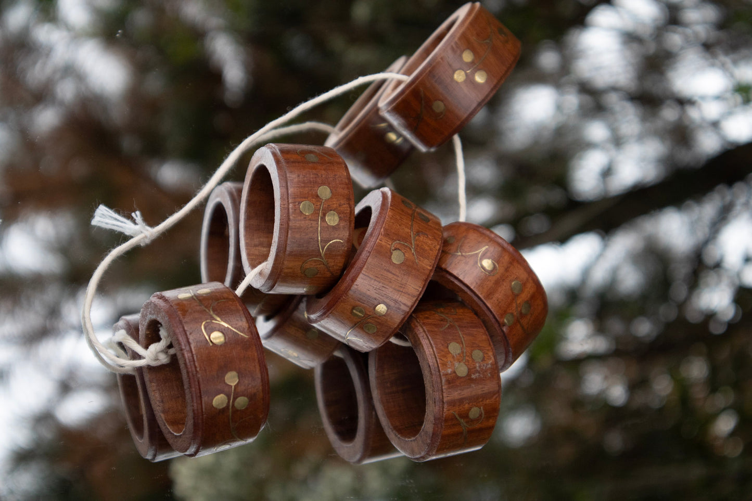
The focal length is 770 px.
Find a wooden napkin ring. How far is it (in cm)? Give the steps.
Pixel: (205, 369)
Endpoints: (190, 286), (220, 449)
Size in the image = sqrt((220 - 190)^2 + (449 - 286)^2) = 166 px
Real size ≈ 4.5 cm
Distance = focal length * real size / size in the image = 770 * 4.5 / 166 = 20.9 cm
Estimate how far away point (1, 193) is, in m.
0.284
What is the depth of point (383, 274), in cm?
21.8
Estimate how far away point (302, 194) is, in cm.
21.3
